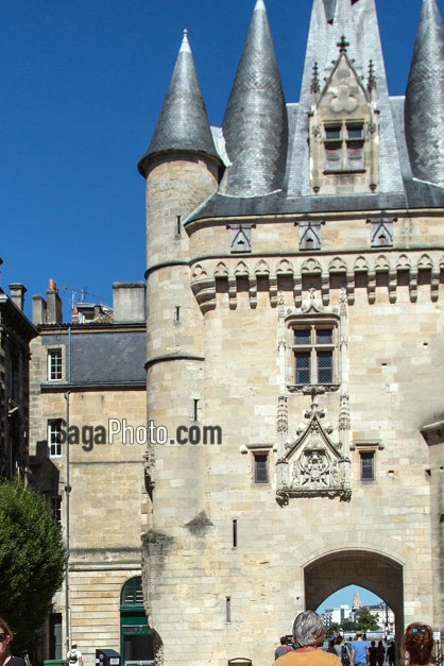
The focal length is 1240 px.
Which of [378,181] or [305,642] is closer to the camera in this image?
[305,642]

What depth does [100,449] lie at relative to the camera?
46344mm

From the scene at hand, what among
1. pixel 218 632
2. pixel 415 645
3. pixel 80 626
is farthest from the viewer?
pixel 80 626

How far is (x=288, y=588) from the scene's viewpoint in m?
32.3

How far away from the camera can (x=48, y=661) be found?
3874cm

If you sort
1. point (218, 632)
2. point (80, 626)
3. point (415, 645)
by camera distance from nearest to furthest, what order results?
1. point (415, 645)
2. point (218, 632)
3. point (80, 626)

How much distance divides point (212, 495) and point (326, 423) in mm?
3605

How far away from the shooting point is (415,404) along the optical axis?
33475 millimetres

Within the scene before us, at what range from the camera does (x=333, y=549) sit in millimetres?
32574

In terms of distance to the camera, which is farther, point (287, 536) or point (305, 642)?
point (287, 536)

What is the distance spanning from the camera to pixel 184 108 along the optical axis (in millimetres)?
36467

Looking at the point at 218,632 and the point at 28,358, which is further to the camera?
the point at 28,358

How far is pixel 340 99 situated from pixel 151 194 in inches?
237

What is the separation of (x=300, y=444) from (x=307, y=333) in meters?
3.25

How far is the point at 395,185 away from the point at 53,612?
1998 centimetres

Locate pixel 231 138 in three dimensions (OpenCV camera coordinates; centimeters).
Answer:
(24, -568, 3719)

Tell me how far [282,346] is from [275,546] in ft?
17.9

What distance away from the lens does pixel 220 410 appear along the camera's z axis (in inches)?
1328

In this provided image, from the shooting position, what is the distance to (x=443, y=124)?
3645 cm

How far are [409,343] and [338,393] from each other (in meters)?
2.34

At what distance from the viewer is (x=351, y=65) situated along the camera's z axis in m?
37.1

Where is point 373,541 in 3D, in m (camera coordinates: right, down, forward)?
(3.97, 5.47, 32.66)

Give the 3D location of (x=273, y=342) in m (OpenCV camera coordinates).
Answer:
(1.40, 0.28, 34.23)
